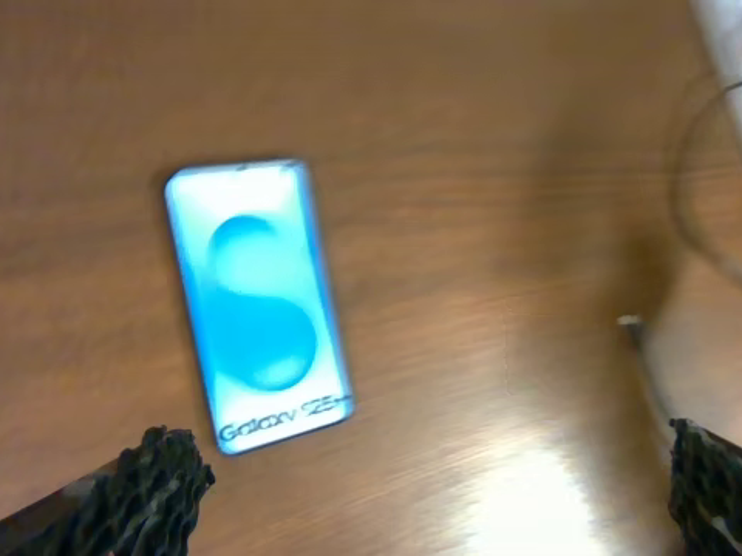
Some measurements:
### How wide is the phone from the gripper's point of view (mm)? Format: JSON
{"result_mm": 79}

### How long is the phone (mm)? Format: JSON
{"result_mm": 162}

### What's the range from the camera to the phone (mm)? Format: JSON
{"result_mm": 291}

